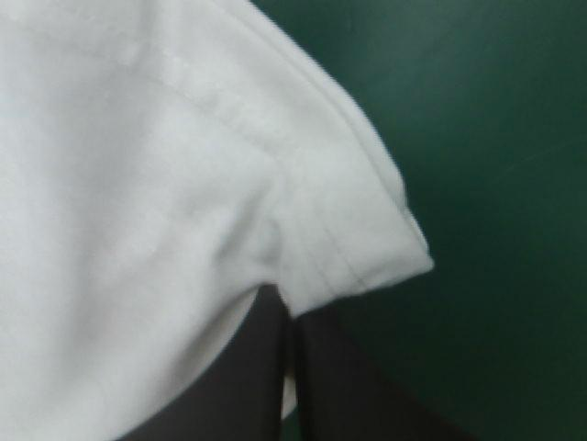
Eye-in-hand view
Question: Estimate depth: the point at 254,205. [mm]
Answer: 109 millimetres

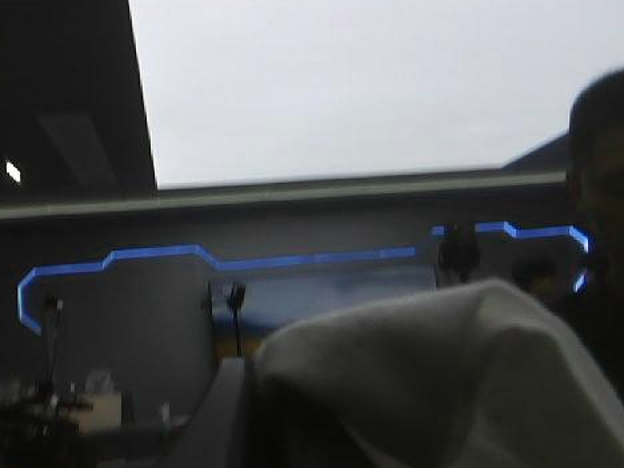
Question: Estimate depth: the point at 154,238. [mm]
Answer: 4834 millimetres

